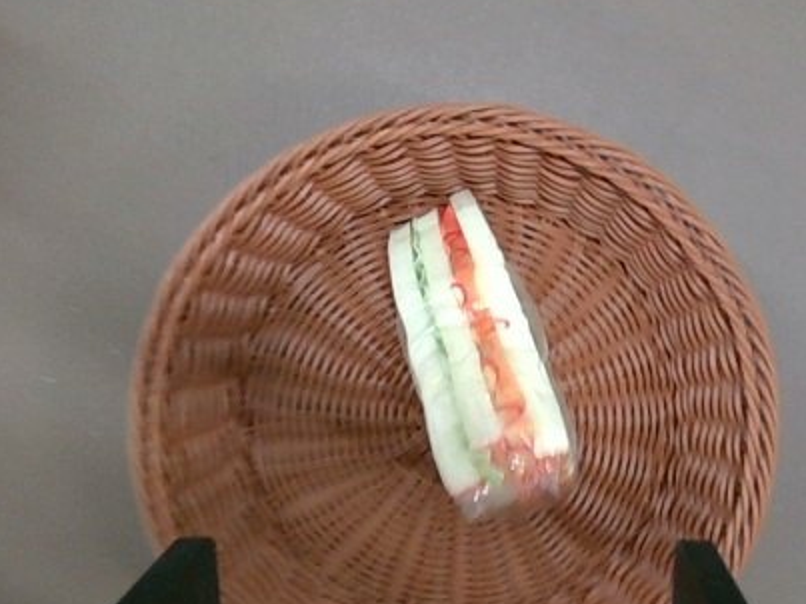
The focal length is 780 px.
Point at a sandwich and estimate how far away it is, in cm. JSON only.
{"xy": [475, 359], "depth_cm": 29.2}
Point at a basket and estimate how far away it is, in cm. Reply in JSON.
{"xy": [203, 335], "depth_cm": 35.9}
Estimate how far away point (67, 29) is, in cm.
38.4
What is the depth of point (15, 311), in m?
0.389
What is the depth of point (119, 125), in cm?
38.7
